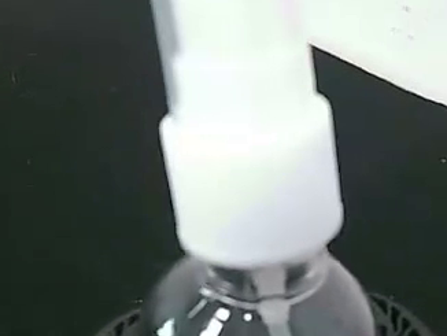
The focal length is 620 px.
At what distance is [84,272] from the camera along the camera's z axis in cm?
23.3

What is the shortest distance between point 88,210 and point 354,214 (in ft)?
0.382

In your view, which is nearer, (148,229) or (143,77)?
(148,229)

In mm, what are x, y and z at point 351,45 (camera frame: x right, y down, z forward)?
(92, -88, 448)

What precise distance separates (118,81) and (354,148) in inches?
5.13

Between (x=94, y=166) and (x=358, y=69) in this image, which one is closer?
(x=94, y=166)

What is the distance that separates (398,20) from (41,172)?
257mm

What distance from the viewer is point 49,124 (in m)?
0.308

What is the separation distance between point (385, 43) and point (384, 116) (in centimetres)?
9.1

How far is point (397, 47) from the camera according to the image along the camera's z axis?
42.2 centimetres

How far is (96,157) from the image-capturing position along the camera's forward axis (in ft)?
0.951

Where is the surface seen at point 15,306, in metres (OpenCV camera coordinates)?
(-0.070, 0.047, 0.219)

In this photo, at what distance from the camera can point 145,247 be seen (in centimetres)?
24.5

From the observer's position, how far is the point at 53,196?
26.7cm

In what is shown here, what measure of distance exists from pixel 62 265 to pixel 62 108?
10.7 centimetres

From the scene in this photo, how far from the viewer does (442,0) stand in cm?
38.6

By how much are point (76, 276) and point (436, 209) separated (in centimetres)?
16.6

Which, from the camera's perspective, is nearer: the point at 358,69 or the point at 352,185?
the point at 352,185

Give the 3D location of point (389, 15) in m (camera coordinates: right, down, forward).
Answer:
(0.112, -0.102, 0.416)

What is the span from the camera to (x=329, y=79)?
38.8 cm

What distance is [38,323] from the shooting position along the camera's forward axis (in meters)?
0.214
